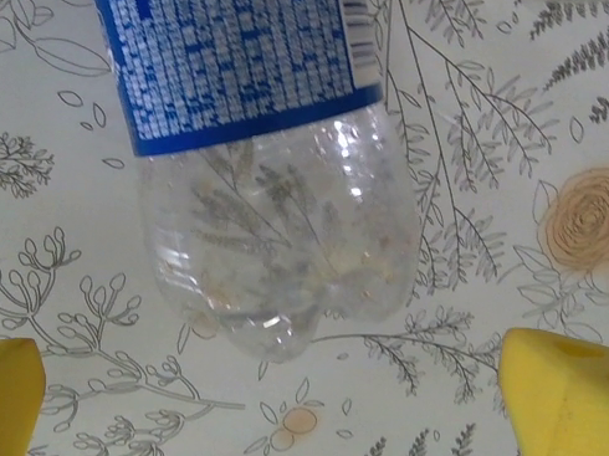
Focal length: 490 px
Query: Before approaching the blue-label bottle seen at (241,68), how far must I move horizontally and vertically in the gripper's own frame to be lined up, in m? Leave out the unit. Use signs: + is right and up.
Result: -0.005, 0.052
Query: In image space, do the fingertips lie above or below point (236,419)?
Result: Above.
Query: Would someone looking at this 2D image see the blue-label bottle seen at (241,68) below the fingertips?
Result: No.
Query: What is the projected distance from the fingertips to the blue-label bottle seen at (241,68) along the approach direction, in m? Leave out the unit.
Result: 0.015
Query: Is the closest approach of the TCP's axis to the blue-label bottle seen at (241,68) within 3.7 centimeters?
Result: No.
